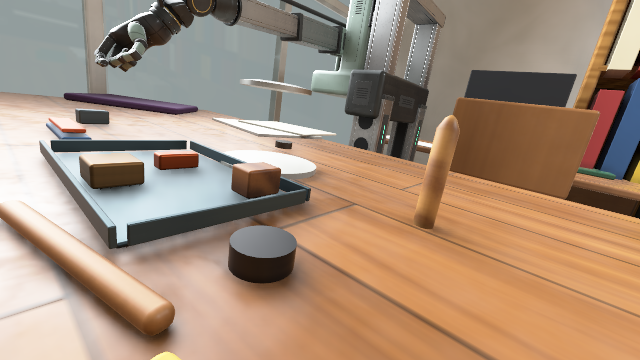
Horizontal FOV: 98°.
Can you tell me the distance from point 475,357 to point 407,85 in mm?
1137

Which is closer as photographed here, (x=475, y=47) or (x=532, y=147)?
(x=532, y=147)

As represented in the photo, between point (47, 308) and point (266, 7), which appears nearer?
point (47, 308)

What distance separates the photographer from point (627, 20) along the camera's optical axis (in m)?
1.258

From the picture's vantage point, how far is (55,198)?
0.215 meters

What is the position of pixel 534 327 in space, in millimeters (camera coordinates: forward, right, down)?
(153, 118, 81)

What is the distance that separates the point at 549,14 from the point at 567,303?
2.671 metres

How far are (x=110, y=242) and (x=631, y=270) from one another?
15.99 inches

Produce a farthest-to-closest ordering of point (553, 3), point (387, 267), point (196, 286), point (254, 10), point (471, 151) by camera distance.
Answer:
point (553, 3), point (471, 151), point (254, 10), point (387, 267), point (196, 286)

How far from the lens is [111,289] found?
4.70 inches

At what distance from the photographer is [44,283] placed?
131 mm

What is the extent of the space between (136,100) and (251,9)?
521 millimetres

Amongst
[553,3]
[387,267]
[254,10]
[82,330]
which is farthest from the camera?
[553,3]

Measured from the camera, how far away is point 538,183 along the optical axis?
105.4cm

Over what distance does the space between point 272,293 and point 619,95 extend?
1884mm

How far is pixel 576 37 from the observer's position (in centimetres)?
192.4

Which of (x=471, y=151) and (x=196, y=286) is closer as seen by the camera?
(x=196, y=286)

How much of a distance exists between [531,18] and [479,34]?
1.117 ft

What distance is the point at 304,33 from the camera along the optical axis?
35.15 inches

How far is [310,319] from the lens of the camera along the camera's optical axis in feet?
0.439

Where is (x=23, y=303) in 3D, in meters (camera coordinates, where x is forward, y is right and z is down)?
(0.118, -0.126, 0.052)

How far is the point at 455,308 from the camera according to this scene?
15.8 centimetres

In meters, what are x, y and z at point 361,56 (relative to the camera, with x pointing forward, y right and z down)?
(1.045, 0.156, -0.464)
